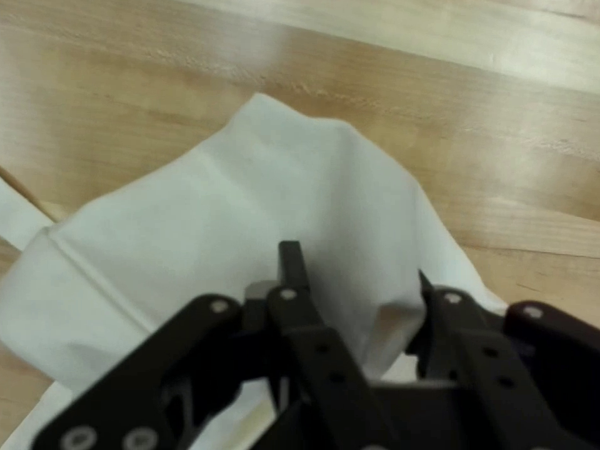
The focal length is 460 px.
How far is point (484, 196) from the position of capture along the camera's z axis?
229mm

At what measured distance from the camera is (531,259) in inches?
9.38

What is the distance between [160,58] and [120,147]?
47 millimetres

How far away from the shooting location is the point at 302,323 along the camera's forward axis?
11.1cm

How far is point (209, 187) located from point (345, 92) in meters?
0.077

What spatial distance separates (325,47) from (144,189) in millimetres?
103

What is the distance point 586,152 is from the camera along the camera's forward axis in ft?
0.733

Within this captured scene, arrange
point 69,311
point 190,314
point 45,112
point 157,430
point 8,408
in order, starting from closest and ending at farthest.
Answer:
point 157,430 → point 190,314 → point 69,311 → point 45,112 → point 8,408

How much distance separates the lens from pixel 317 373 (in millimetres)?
88

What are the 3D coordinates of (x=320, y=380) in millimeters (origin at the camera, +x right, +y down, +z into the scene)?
(4, 29, 86)

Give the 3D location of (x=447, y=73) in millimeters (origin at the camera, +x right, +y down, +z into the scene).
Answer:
(66, -68, 213)

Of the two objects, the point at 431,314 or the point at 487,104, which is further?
the point at 487,104

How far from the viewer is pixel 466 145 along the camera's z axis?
22.2 centimetres

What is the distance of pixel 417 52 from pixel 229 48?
3.32 inches

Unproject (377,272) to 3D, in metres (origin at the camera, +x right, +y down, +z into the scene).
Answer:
(0.023, 0.014, 0.139)

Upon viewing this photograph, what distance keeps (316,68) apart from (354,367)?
0.155m

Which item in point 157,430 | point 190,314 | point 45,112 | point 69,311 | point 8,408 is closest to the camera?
point 157,430

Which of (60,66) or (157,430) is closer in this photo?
(157,430)

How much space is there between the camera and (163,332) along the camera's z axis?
0.105 metres

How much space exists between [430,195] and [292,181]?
0.081 m

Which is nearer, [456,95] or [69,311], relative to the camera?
[69,311]

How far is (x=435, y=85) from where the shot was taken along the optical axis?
214mm

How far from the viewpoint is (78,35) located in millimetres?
204
